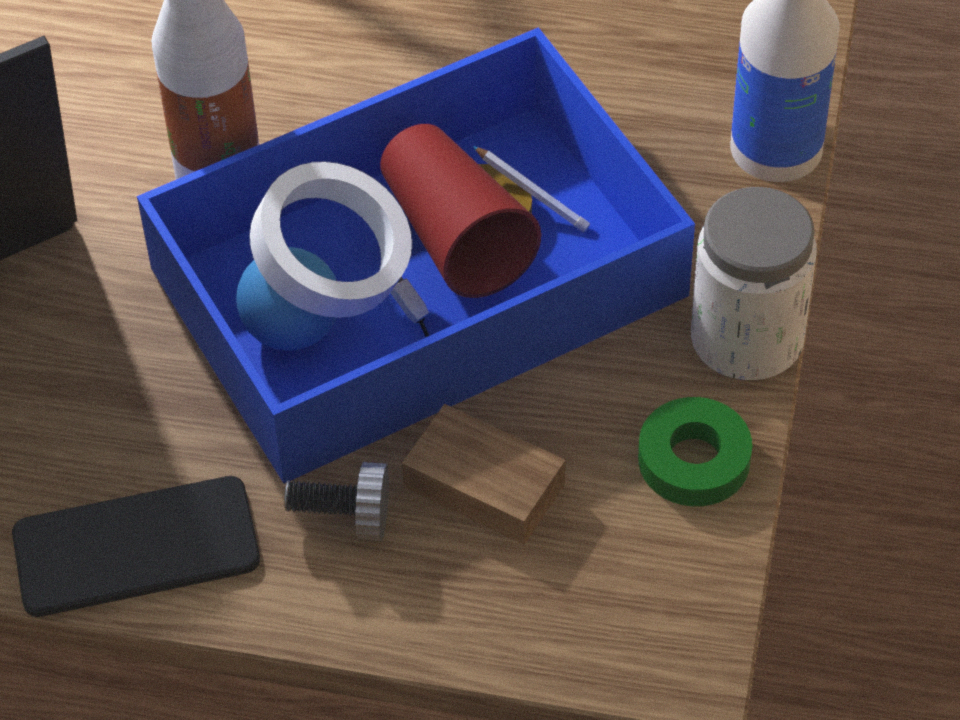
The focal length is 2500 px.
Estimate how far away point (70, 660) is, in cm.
236.4
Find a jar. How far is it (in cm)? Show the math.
Pixel: (753, 283)
Edges: (739, 378), (765, 188)
Apparent size = sqrt((765 - 739)^2 + (378 - 188)^2) = 192 px
Real size ≈ 12.8 cm
Depth = focal length * real size / apparent size = 2500 * 12.8 / 192 = 166.7 cm
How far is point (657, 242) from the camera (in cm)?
159.1
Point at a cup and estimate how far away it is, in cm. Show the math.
Pixel: (454, 206)
Edges: (417, 125), (510, 284)
Apparent size = sqrt((510 - 417)^2 + (284 - 125)^2) = 184 px
Real size ≈ 12.4 cm
Depth = focal length * real size / apparent size = 2500 * 12.4 / 184 = 168.5 cm
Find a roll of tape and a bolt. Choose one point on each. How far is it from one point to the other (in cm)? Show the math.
Roll of tape: at (357, 199), depth ≈ 161.9 cm
Bolt: at (347, 499), depth ≈ 153.1 cm
Offset in the image plane ≈ 18.9 cm
Depth offset = 161.9 - 153.1 = 8.8 cm
Total distance = sqrt(offset in the image plane^2 + depth offset^2) = sqrt(18.9^2 + 8.8^2) = 20.8 cm
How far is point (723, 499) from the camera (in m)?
1.560
